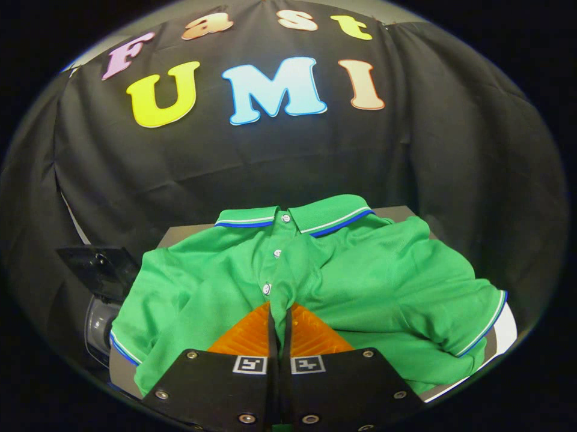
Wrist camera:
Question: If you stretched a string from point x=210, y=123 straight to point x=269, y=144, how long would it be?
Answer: Approx. 247 mm.

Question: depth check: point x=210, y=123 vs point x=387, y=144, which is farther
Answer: Point x=387, y=144.

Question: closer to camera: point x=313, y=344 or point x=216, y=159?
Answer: Point x=313, y=344.

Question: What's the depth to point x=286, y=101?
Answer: Approx. 600 mm.

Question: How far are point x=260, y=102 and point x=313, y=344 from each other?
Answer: Approx. 761 mm.

